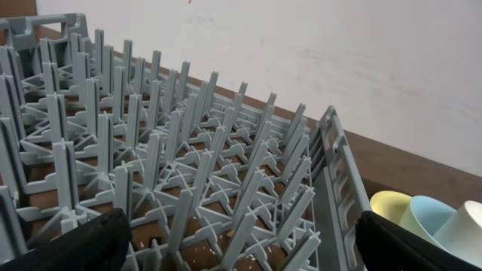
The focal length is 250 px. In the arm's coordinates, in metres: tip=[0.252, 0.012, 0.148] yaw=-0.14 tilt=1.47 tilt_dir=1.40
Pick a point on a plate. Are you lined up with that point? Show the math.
Plate: pixel (388, 203)
Spot straight below the gripper: below the image
Offset right in the image ≈ 0.288 m
Offset up in the image ≈ 0.207 m
Image right, in the arm's axes = (cos(yaw), sin(yaw)) = (cos(-0.14), sin(-0.14)) = (0.990, -0.140)
Image up, in the arm's axes = (-sin(yaw), cos(yaw)) = (0.140, 0.990)
Move = offset right × image right + offset up × image up = 0.288 × (0.990, -0.140) + 0.207 × (0.140, 0.990) = (0.314, 0.165) m
Goal = tip + move = (0.252, 0.012) + (0.314, 0.165) = (0.566, 0.177) m
Distance to move = √(0.314² + 0.165²) = 0.355 m
Lined up (within 0.02 m)? 0.355 ≥ 0.02, so no
